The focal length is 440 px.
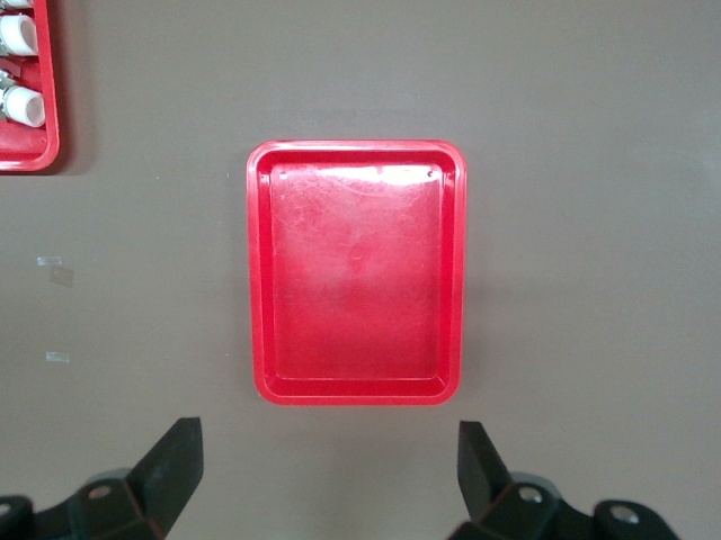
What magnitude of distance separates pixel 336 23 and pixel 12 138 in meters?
0.426

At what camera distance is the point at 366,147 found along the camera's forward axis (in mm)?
523

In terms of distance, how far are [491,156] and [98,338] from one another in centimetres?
57.0

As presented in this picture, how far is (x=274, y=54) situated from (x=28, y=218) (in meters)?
0.382

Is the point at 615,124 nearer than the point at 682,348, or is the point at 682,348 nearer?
the point at 615,124

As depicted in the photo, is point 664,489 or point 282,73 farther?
point 664,489

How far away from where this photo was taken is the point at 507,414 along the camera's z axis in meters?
0.596

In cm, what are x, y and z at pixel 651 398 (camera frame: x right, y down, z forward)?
(39.5, 17.4, 59.2)

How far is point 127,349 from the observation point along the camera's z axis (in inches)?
23.03

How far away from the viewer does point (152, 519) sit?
0.376 feet

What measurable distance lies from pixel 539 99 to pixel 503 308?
26.8cm

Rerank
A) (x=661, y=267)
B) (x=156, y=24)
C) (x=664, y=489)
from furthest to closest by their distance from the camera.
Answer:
(x=664, y=489)
(x=661, y=267)
(x=156, y=24)

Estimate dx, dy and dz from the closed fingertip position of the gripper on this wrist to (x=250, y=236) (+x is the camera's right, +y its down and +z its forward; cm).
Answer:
(-12.7, -10.3, 36.9)

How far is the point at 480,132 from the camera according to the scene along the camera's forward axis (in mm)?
543

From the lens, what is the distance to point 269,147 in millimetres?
519

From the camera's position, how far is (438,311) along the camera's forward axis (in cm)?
57.3

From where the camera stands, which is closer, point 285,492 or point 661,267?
point 661,267

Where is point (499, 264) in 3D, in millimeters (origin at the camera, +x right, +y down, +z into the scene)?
(177, -9, 567)

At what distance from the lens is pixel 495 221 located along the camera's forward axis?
22.00 inches

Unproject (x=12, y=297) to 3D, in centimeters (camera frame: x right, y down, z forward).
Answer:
(-46.7, 3.4, 57.5)

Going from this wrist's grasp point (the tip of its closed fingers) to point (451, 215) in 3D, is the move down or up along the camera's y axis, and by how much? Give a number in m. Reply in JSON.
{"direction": "up", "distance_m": 0.130}

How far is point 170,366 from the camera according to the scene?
1.929 feet

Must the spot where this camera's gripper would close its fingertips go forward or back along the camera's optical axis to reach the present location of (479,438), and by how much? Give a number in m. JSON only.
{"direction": "back", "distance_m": 0.031}

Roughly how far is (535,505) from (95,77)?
0.646m

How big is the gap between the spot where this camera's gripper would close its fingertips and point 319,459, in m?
0.489

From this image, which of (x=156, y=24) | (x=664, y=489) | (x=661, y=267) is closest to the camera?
(x=156, y=24)
